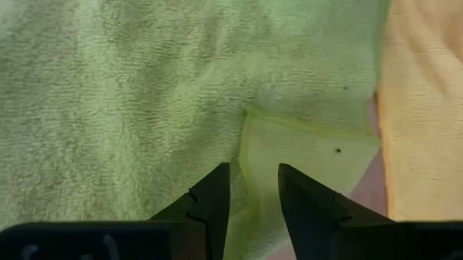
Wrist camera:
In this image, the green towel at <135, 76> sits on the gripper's left.
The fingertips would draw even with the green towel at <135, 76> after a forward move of 0.04 metres.
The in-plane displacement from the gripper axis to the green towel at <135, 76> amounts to 0.06 metres to the left and 0.04 metres up.
